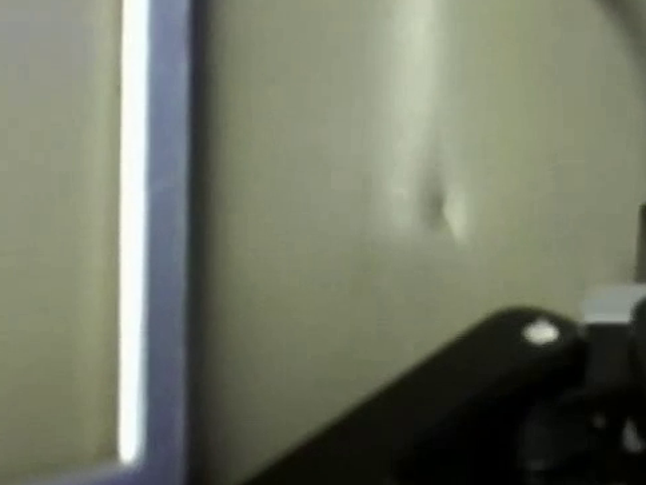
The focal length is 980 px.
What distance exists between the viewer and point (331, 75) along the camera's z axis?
0.149m

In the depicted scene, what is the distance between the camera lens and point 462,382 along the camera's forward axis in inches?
4.35

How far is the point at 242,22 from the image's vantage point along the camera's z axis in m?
0.141

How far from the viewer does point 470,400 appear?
0.351 ft

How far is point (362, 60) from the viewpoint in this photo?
0.507 ft

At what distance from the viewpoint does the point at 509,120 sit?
0.570 feet

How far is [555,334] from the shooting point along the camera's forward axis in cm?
11.8

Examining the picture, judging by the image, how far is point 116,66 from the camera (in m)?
0.127

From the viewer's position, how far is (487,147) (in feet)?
0.553
